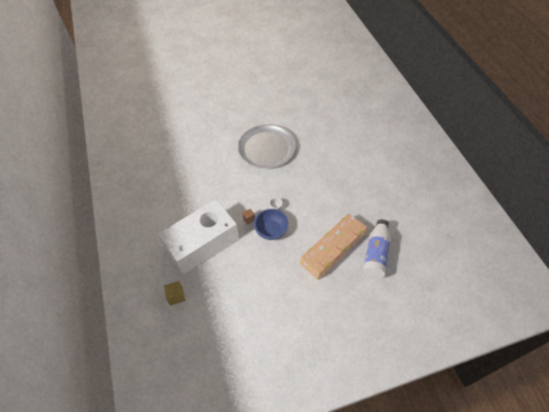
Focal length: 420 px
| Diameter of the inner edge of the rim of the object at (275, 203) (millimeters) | 31 |
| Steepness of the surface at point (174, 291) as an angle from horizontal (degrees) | 1 |
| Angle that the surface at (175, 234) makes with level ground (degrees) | 0 |
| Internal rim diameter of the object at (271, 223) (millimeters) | 77 |
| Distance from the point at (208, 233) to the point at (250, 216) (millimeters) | 127 |
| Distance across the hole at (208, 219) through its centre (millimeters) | 45 |
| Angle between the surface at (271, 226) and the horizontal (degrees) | 0 |
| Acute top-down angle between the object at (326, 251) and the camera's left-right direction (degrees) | 44 |
